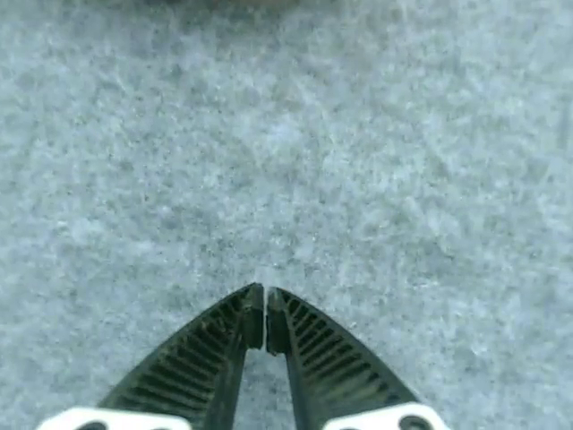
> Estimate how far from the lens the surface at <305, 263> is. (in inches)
5.5 in
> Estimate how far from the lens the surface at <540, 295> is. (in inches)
5.2 in
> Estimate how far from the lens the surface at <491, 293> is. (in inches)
5.2 in
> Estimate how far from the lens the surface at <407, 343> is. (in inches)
5.2 in
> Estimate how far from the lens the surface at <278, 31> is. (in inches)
6.1 in
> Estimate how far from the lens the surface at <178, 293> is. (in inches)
5.6 in
